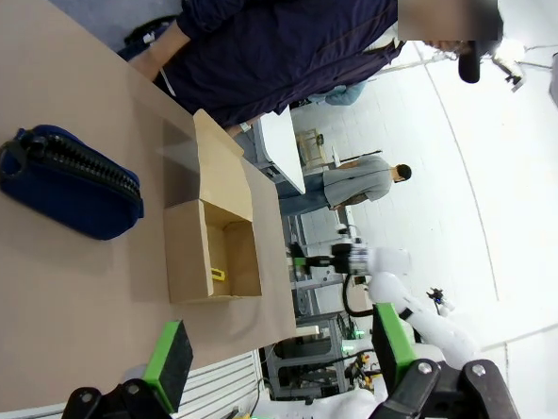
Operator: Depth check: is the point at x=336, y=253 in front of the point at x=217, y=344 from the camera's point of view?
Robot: No
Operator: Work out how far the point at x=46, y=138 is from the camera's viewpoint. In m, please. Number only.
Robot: 0.319
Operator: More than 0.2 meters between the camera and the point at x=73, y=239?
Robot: Yes
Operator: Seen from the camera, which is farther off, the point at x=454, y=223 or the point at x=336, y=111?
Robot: point at x=336, y=111
